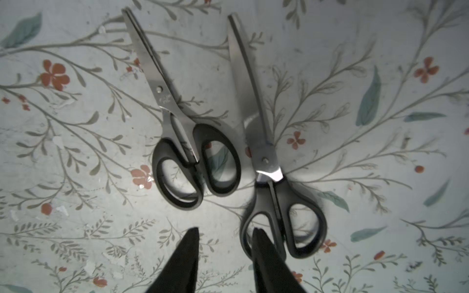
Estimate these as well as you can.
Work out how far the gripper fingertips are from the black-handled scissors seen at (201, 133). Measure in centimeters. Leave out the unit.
6.0
